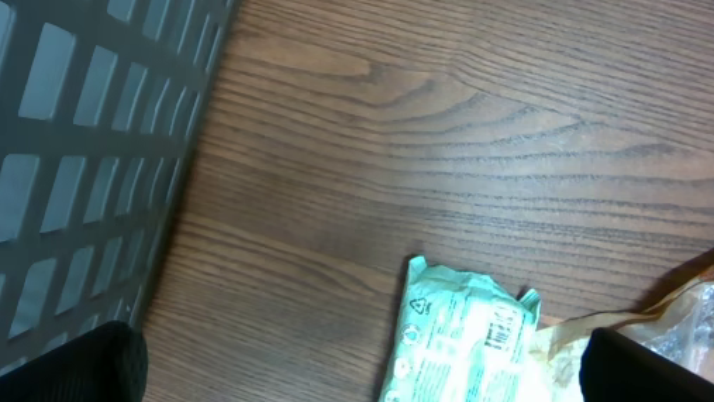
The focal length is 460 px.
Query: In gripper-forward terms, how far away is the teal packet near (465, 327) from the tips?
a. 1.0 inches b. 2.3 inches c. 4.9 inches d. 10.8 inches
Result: c
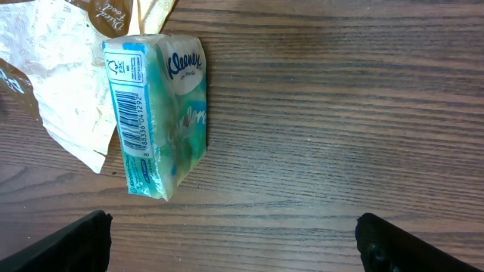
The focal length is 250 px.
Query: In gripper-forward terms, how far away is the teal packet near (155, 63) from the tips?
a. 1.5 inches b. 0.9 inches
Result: b
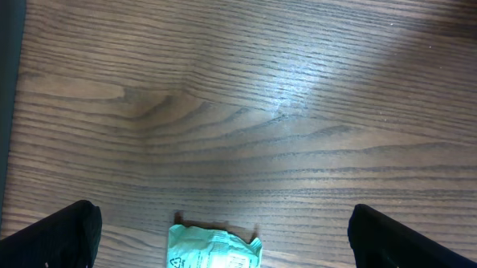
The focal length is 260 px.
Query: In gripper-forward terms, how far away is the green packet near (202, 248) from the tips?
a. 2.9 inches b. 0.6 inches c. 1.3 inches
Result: a
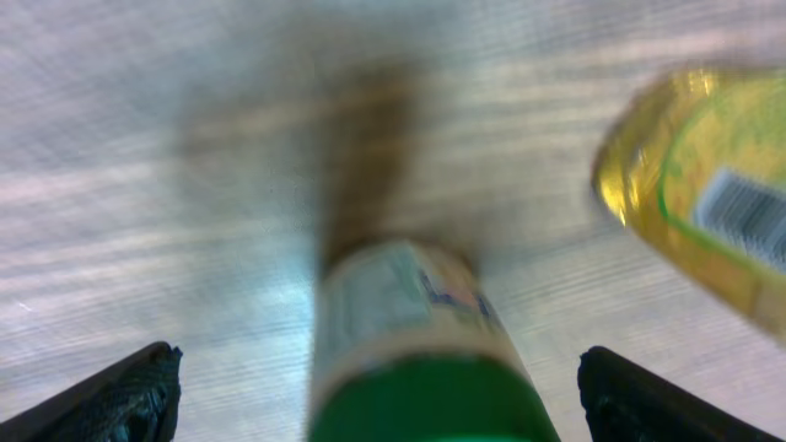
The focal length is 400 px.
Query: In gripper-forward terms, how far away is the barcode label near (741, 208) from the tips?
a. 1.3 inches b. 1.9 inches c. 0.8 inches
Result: c
